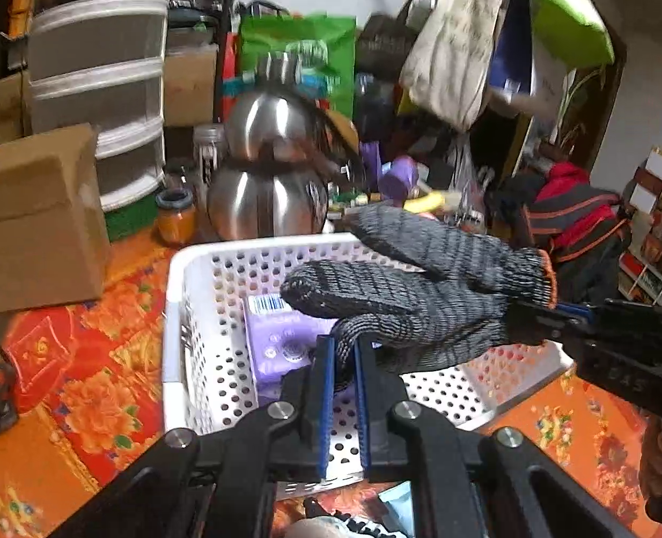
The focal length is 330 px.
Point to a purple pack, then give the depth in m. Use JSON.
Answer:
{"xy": [274, 345], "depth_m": 0.260}

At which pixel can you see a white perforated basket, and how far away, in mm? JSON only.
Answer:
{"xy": [179, 328], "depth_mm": 208}

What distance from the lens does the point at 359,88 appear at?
1.02m

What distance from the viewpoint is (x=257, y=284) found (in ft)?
1.05

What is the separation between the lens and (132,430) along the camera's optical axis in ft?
0.80

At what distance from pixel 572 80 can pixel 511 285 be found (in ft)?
8.45

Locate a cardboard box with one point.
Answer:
[34, 216]

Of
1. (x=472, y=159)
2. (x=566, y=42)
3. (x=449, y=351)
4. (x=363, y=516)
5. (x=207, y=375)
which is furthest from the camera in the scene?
(x=472, y=159)

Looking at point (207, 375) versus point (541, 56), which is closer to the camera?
point (207, 375)

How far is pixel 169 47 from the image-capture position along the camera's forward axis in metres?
0.63

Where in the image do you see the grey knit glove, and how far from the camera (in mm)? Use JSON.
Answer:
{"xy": [420, 306], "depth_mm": 152}

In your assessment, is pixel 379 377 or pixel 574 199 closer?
pixel 379 377

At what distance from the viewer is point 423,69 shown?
0.70m

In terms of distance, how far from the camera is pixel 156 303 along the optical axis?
0.38 meters

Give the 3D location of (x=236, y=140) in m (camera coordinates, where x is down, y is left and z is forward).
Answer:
(-0.151, 0.113, 0.360)

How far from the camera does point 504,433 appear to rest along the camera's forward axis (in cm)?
6.7

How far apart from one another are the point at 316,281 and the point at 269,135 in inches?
10.58

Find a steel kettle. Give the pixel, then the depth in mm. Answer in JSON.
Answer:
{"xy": [269, 177], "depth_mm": 377}

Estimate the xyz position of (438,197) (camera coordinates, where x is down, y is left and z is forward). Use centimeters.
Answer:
(-15.2, -22.6, 66.1)

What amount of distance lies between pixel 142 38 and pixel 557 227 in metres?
0.97

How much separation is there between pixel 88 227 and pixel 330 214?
1.231ft

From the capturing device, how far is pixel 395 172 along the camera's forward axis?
0.60 m
